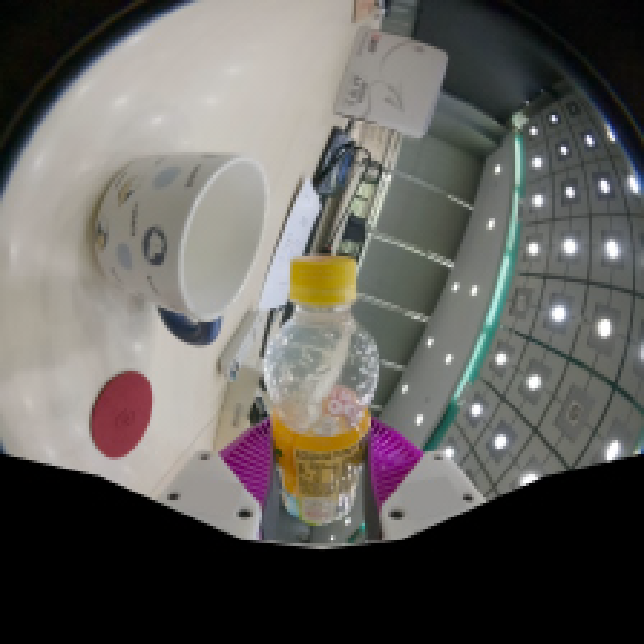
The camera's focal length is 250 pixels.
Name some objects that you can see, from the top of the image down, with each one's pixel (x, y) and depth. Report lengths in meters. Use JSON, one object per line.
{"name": "dark blue object", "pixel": [337, 165], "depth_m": 0.568}
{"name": "white paper sheet", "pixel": [306, 205], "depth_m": 0.530}
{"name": "white mug", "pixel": [182, 234], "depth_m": 0.082}
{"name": "dark blue object", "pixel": [191, 332], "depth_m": 0.170}

